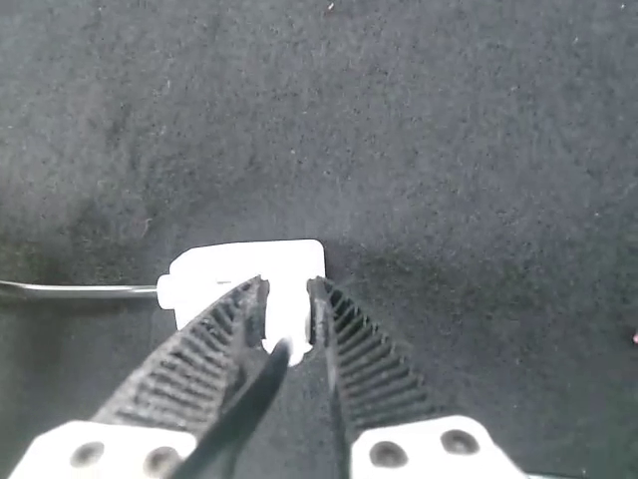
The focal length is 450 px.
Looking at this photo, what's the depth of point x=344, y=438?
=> around 80 mm
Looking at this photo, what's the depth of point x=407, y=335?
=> around 155 mm
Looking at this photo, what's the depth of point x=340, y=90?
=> around 151 mm
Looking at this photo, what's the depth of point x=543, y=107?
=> around 144 mm
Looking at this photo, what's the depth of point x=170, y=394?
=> around 85 mm
